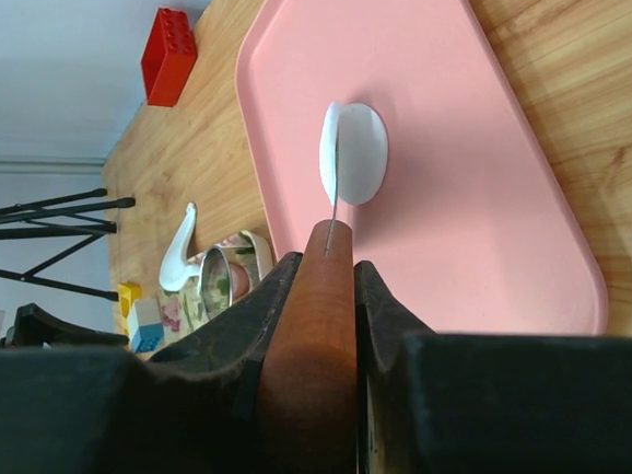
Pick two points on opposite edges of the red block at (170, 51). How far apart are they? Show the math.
Physical size ≈ 11.5 cm
Edge pixels: (154, 105), (183, 12)
Size in pixels = √((183 - 154)² + (105 - 12)²) = 97 px
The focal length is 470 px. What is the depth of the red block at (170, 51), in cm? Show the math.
Distance = focal length × physical size / size in pixels = 470 × 11.5 / 97 = 55.7 cm
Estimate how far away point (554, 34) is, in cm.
19.3
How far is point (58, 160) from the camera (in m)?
0.975
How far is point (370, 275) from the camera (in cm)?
12.0
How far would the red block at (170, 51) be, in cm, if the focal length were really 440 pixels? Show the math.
Distance = focal length × physical size / size in pixels = 440 × 11.5 / 97 = 52.2 cm
